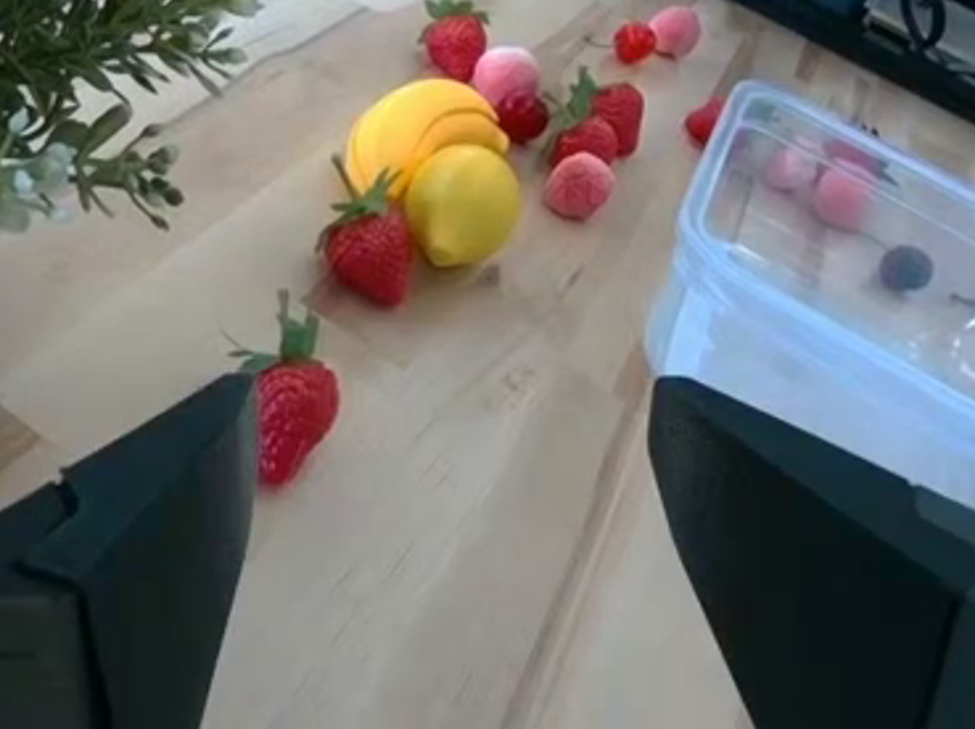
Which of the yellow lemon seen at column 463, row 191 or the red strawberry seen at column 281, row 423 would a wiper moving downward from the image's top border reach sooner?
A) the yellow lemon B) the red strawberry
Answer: A)
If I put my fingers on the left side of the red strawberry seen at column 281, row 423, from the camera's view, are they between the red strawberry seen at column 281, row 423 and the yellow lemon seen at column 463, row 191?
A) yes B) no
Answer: B)
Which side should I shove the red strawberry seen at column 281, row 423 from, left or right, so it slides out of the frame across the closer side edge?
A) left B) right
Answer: B)
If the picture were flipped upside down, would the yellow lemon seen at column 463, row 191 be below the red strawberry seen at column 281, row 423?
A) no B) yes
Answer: B)
